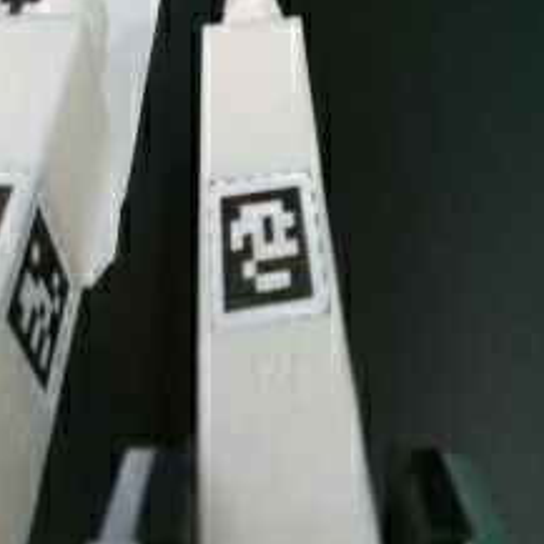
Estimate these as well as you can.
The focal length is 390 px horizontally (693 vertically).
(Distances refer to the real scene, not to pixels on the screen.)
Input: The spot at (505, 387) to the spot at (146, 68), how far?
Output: roughly 145 millimeters
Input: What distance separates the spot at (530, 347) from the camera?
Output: roughly 118 millimeters
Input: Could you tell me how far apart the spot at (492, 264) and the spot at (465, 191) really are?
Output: roughly 19 millimeters
